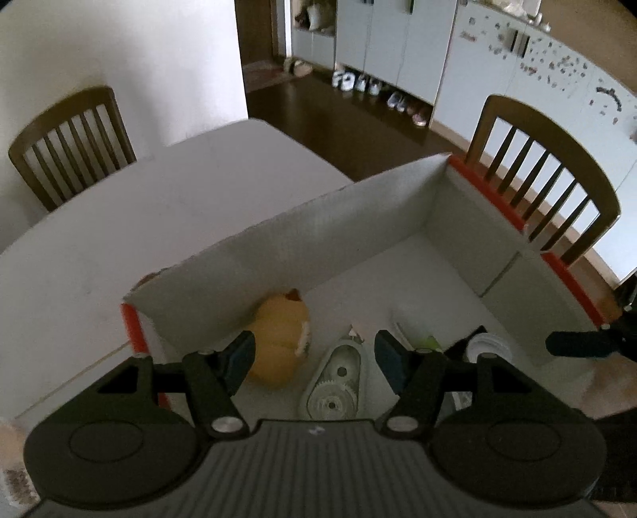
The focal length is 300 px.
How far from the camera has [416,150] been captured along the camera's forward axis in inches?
67.14

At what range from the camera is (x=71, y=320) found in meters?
0.253

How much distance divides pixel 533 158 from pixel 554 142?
1.017 metres

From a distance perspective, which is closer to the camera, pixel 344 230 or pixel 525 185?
pixel 344 230

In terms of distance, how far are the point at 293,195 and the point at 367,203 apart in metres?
0.148

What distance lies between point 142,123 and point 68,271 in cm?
90.2

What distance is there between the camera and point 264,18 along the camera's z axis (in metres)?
2.104

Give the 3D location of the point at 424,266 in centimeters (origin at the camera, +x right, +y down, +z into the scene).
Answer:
(11.4, 0.1, 29.6)

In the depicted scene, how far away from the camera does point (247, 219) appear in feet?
1.090

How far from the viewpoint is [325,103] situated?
200.0 cm

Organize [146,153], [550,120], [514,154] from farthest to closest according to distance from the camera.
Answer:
[514,154] → [146,153] → [550,120]

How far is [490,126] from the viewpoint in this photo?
62.9cm

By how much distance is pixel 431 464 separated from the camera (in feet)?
0.146

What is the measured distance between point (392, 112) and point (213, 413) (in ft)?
7.553

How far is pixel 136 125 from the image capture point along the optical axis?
89.9 cm

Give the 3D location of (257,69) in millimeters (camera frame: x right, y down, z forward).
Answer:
(-551, -1882, 2378)

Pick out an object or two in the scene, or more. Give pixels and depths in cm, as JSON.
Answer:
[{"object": "yellow spotted toy", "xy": [279, 343], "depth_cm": 20.6}, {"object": "white cardboard box", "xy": [327, 223], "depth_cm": 21.8}, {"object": "correction tape dispenser", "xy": [335, 379], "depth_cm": 22.1}]

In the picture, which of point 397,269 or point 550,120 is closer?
point 397,269
